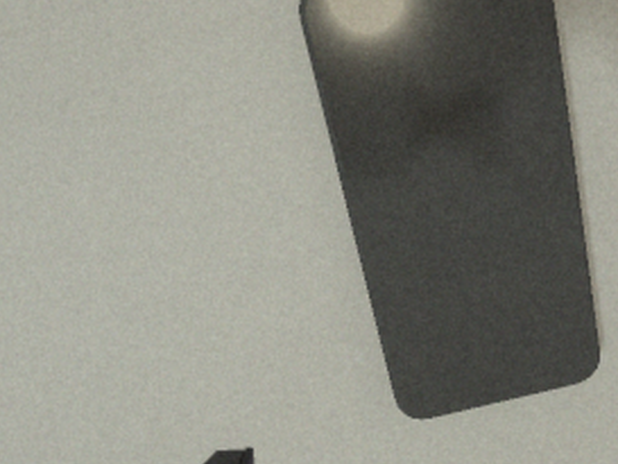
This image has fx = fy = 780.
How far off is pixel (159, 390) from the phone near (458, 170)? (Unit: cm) 13.1 cm
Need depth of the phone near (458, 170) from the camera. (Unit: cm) 24.7 cm
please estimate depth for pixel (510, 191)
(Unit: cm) 24.9 cm
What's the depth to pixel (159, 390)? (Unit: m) 0.288 m
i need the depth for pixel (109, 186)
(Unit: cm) 26.2 cm
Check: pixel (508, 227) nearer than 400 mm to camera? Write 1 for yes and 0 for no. 1
